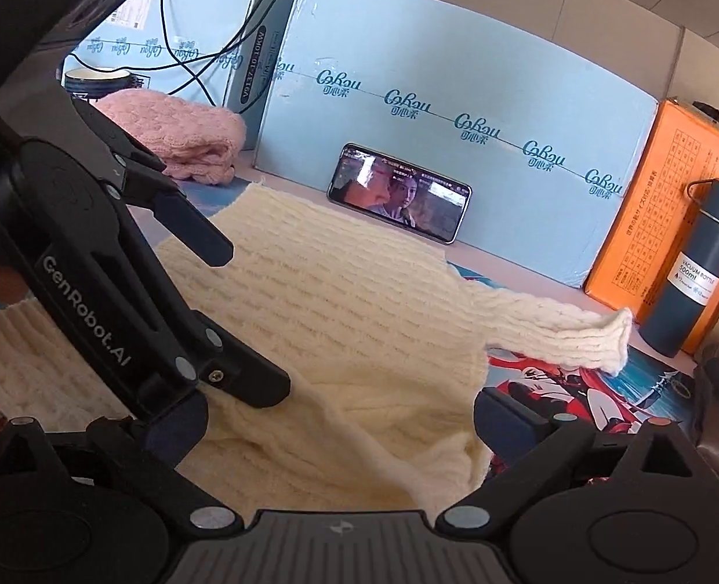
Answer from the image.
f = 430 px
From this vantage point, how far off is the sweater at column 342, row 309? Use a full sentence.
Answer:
From the lens, the sweater at column 342, row 309 is about 26.6 cm away.
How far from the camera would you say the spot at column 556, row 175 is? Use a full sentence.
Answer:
Seen from the camera, the spot at column 556, row 175 lies at a depth of 47.4 cm.
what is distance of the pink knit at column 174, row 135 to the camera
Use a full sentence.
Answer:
The z-distance from the camera to the pink knit at column 174, row 135 is 39.1 cm.
